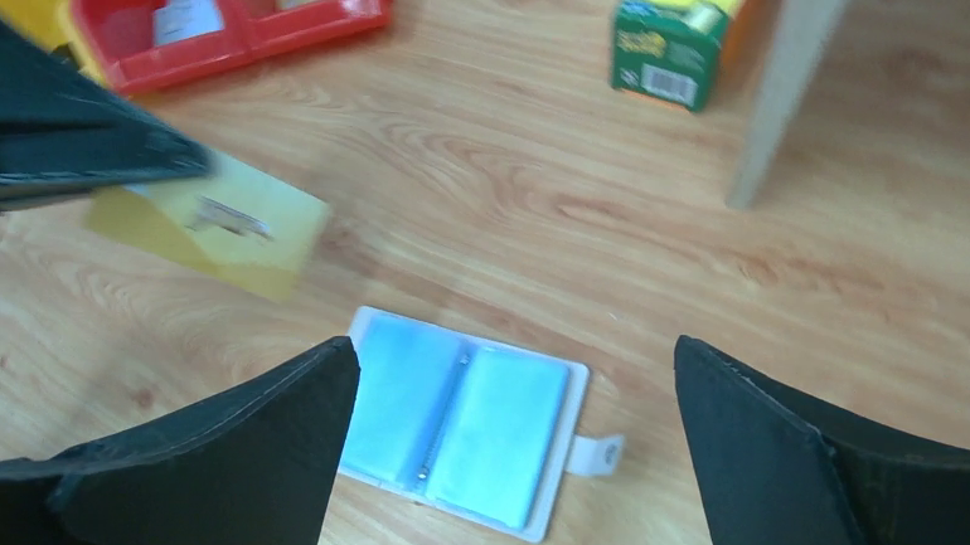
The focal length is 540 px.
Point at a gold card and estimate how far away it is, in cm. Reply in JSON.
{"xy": [229, 223], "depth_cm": 24.4}
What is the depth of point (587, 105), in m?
0.406
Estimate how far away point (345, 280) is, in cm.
38.1
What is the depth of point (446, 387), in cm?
33.0
